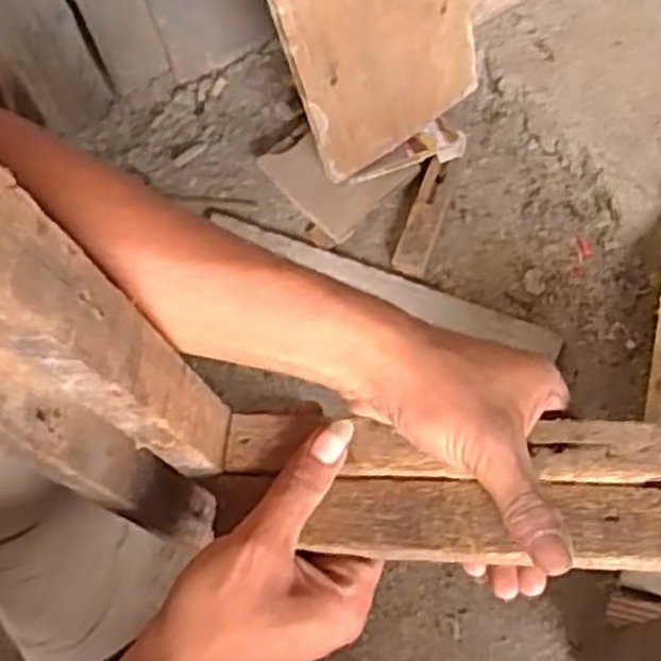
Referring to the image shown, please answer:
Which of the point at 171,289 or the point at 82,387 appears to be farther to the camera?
the point at 171,289

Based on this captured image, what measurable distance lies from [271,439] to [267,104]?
551 mm

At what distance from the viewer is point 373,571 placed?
372mm

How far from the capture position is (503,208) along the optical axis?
2.582 feet

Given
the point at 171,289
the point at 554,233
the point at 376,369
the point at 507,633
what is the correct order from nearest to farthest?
the point at 171,289 → the point at 376,369 → the point at 507,633 → the point at 554,233

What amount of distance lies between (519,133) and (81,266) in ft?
2.072

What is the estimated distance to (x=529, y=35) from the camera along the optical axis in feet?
2.692

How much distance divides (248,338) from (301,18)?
376 mm

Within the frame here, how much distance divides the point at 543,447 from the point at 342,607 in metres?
0.112

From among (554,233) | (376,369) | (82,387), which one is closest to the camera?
(82,387)

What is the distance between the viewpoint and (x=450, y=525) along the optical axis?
35.9cm

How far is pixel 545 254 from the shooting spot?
765 millimetres

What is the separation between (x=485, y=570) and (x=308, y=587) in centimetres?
8.0

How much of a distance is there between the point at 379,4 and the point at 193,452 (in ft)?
1.467

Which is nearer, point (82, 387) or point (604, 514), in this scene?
point (82, 387)

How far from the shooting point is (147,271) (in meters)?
0.314

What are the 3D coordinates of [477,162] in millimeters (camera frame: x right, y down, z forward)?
(149, -170, 810)

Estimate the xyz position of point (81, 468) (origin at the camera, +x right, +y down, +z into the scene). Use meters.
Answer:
(-0.109, 0.060, 0.376)

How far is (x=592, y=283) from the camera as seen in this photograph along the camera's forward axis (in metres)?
0.745

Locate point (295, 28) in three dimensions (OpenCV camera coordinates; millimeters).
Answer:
(-26, -235, 632)

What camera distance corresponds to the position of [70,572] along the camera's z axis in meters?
0.516

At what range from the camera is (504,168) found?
80.1 centimetres
